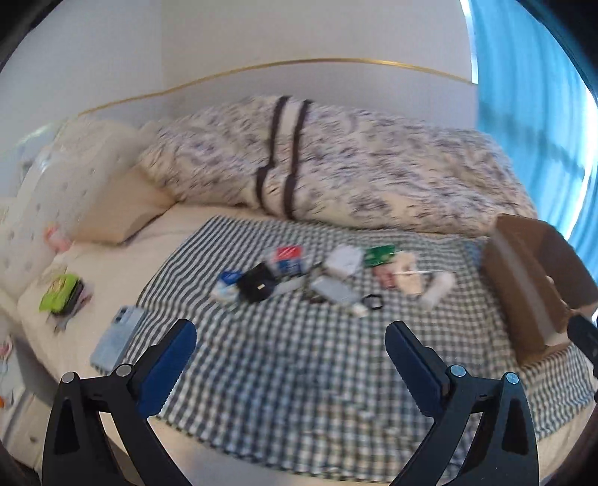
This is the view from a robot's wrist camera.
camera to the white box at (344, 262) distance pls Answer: 17.9 inches
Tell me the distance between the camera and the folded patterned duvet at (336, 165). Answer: 28.5 inches
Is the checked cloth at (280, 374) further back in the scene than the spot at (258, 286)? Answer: no
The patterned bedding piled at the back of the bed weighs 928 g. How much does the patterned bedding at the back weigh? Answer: 928 g
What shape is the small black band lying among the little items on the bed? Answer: It is a round ring.
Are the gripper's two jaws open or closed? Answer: Open
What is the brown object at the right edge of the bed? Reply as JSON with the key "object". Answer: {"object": "cardboard box"}
